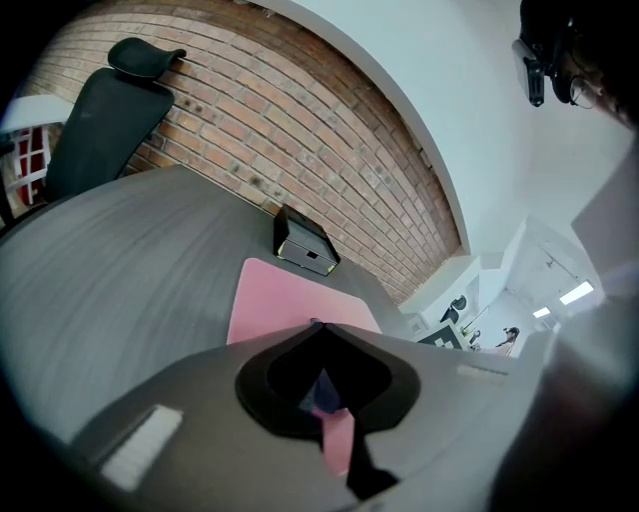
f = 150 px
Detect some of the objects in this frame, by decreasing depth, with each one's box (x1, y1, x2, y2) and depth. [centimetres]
- black office chair: [440, 295, 467, 324]; 142.9 cm
- black box: [274, 205, 340, 276]; 43.3 cm
- pink mat: [227, 258, 380, 475]; 27.4 cm

